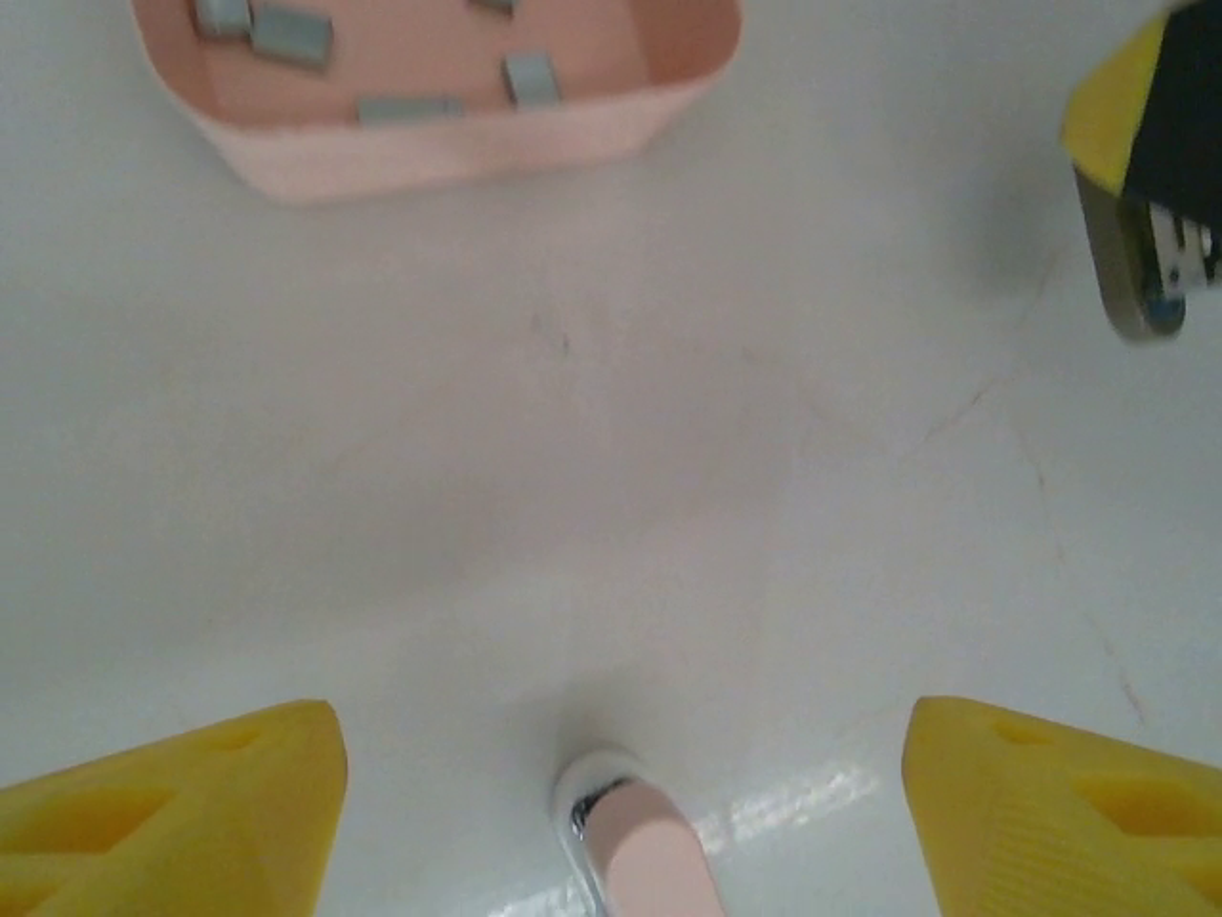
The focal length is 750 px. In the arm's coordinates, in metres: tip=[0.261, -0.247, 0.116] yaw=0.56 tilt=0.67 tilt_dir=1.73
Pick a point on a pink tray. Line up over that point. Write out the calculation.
Pink tray: at (634, 62)
Spot straight below the gripper: (507, 660)
Error right in the image: about 0.033 m
Error up in the image: about 0.168 m
Image right, in the arm's axes = (cos(yaw), sin(yaw)) = (cos(0.56), sin(0.56)) = (0.847, 0.531)
Image up, in the arm's axes = (-sin(yaw), cos(yaw)) = (-0.531, 0.847)
Move = error right * image right + error up * image up = 0.033 * (0.847, 0.531) + 0.168 * (-0.531, 0.847) = (-0.061, 0.160) m
Target = tip + move = (0.261, -0.247) + (-0.061, 0.160) = (0.200, -0.087) m
Length of the move = sqrt((-0.061)^2 + 0.160^2) = 0.171 m
Lined up before the move (within 0.02 m)? 0.171 >= 0.02, so no
